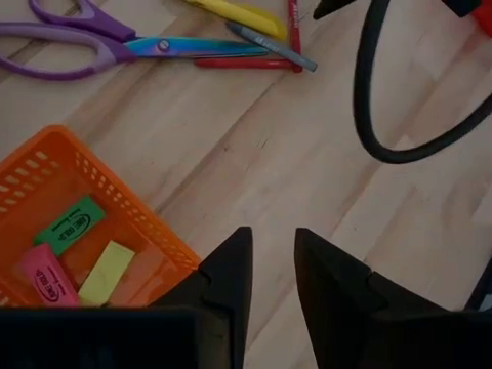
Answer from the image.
Taken left-right from the claw, the green eraser is located 12.4 centimetres left.
Taken left-right from the claw, the grey pen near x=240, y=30 is located 1.6 centimetres left.
Looking through the wrist camera, the vertical separation between the gripper's forward line and the grey pen is 8.6 centimetres up.
To be level with the green eraser, the gripper must still advance 11.6 centimetres.
The fingertips would draw even with the grey pen after a forward move of 21.7 centimetres.
